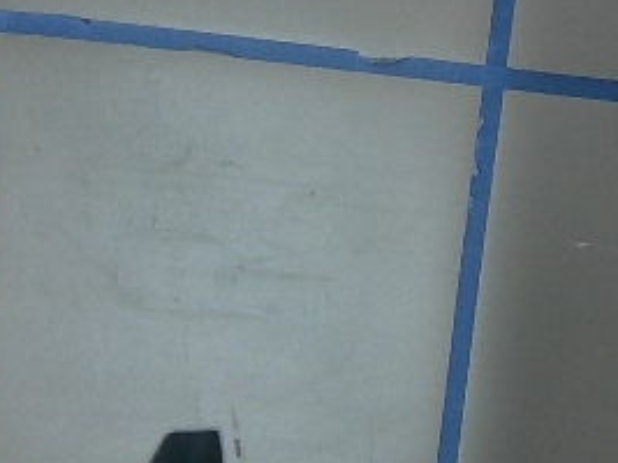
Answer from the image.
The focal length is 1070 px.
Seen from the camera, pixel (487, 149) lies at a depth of 19 inches.
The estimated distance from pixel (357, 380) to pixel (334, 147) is 4 inches.
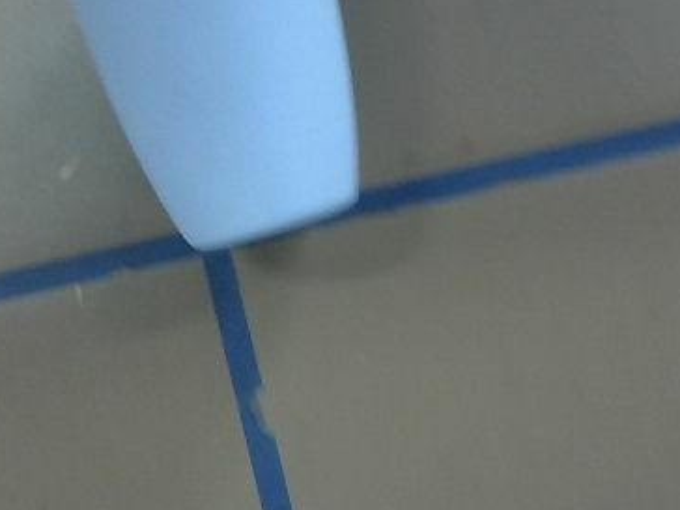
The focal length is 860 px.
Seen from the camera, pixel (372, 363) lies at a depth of 12 inches.
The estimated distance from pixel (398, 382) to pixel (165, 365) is 3 inches.
